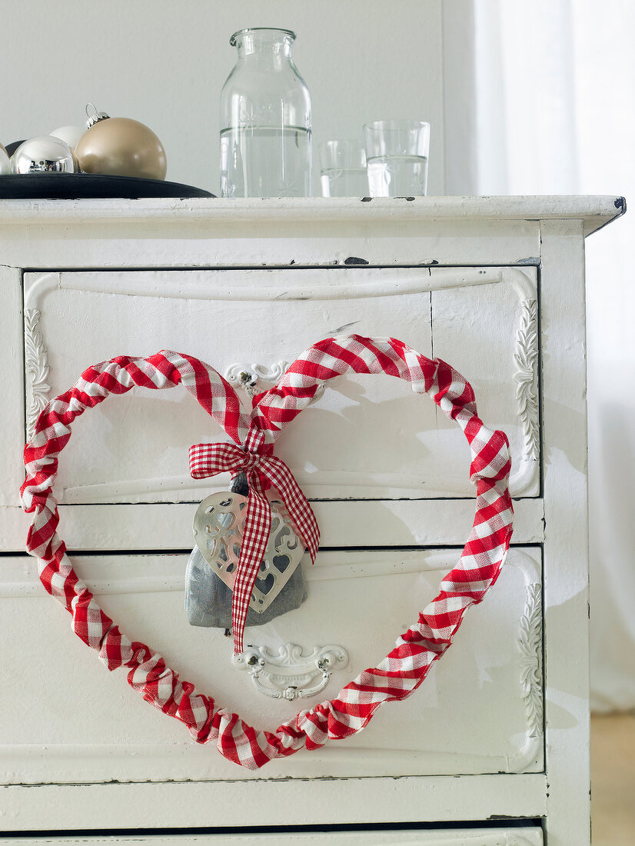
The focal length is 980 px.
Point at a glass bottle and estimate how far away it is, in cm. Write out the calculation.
Position in the image: (265, 119)
Endpoints: (264, 28), (267, 195)
Apparent size = √((267 - 264)² + (195 - 28)²) = 167 px
Physical size ≈ 20.1 cm
Distance from the camera = focal length × physical size / apparent size = 980 × 20.1 / 167 = 118.0 cm
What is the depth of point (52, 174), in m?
1.008
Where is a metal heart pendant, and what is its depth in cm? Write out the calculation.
Position in the image: (229, 541)
Endpoints: (199, 506), (288, 580)
Apparent size = √((288 - 199)² + (580 - 506)²) = 116 px
Physical size ≈ 11.7 cm
Distance from the camera = focal length × physical size / apparent size = 980 × 11.7 / 116 = 98.8 cm
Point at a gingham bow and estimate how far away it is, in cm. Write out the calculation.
Position in the image: (255, 510)
Endpoints: (242, 651), (251, 431)
Apparent size = √((251 - 242)² + (651 - 431)²) = 220 px
Physical size ≈ 21.9 cm
Distance from the camera = focal length × physical size / apparent size = 980 × 21.9 / 220 = 97.6 cm
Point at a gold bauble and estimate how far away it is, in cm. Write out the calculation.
Position in the image: (121, 150)
Endpoints: (78, 142), (166, 158)
Apparent size = √((166 - 78)² + (158 - 142)²) = 89 px
Physical size ≈ 9.8 cm
Distance from the camera = focal length × physical size / apparent size = 980 × 9.8 / 89 = 107.9 cm
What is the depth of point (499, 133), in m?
1.513
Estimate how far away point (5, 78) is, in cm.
140.9
